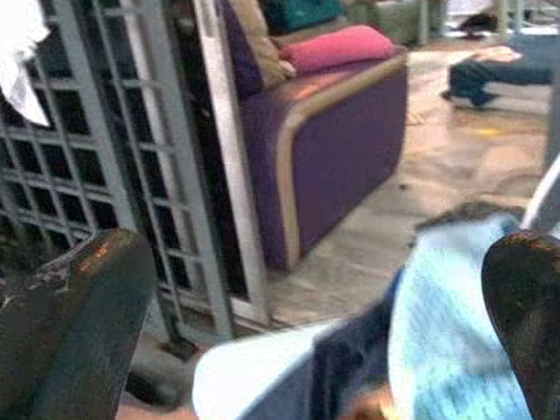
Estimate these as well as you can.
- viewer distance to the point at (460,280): 28 centimetres
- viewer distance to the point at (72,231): 135 centimetres
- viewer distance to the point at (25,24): 104 centimetres
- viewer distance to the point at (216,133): 115 centimetres
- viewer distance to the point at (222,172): 118 centimetres
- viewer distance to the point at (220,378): 41 centimetres
